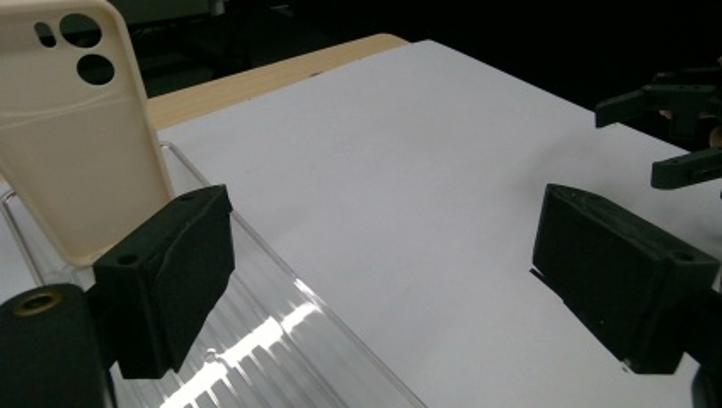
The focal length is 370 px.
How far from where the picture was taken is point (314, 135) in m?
0.417

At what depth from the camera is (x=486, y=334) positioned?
273 millimetres

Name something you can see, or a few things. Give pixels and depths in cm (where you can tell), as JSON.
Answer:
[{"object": "clear ribbed plastic rack", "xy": [281, 340]}, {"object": "cream phone case", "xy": [75, 143], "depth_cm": 21.8}]

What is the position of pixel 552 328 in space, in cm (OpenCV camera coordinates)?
(14.8, 9.6, 28.4)

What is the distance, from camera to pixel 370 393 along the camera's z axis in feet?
0.760

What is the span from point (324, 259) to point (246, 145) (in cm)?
16.5

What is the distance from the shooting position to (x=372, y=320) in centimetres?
26.7

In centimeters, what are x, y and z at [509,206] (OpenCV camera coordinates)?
(15.3, 0.2, 37.9)

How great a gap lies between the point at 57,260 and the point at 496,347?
1.054 feet

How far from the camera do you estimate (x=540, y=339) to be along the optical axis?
0.276 meters

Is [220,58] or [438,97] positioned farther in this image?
[220,58]

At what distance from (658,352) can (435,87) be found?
0.519m

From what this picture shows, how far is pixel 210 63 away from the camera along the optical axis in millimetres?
1005

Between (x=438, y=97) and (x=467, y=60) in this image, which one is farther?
(x=467, y=60)

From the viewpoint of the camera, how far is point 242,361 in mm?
233

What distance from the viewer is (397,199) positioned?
0.362 meters

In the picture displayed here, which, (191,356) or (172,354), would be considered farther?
(191,356)

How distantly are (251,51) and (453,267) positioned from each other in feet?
3.093
